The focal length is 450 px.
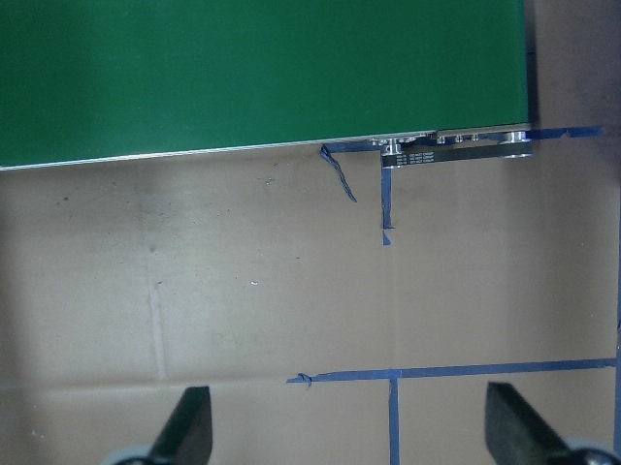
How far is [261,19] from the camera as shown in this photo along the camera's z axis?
0.37 metres

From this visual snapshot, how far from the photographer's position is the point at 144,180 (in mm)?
461

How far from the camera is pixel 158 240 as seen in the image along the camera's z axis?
1.535 ft

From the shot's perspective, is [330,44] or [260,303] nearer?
[330,44]

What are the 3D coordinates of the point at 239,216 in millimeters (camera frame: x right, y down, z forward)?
(-75, -16, 463)

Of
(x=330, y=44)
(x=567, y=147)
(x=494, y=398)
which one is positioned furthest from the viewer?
(x=567, y=147)

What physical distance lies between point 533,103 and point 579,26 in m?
0.08

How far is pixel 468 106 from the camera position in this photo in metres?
0.38

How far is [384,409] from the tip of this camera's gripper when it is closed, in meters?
0.35

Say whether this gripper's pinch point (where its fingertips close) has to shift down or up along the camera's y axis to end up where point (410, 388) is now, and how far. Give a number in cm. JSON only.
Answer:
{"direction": "down", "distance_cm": 10.9}

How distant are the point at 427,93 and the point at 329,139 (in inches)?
3.53

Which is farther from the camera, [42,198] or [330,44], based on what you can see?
[42,198]

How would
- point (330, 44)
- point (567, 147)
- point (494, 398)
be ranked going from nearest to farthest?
point (494, 398), point (330, 44), point (567, 147)

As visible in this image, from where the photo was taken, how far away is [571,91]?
441 millimetres

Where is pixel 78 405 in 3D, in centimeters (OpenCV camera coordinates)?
(-25.6, 18.9, 49.1)

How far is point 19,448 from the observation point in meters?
0.50

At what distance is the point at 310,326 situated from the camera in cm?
47.5

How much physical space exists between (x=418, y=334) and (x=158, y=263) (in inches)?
11.08

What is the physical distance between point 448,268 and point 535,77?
0.21 m

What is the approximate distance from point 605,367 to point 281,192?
386 millimetres

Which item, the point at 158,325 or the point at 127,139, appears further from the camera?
the point at 158,325

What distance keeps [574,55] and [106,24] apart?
0.43 metres

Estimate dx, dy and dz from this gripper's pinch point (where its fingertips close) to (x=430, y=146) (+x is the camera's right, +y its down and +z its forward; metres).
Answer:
(0.091, -0.133, 0.233)

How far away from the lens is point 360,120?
37.8cm

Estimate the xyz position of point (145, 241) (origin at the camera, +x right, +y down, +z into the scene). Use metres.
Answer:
(-0.174, 0.010, 0.468)

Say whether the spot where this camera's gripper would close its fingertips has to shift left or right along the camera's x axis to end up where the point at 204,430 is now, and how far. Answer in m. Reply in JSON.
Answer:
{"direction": "left", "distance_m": 0.045}

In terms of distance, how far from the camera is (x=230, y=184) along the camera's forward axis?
459 mm
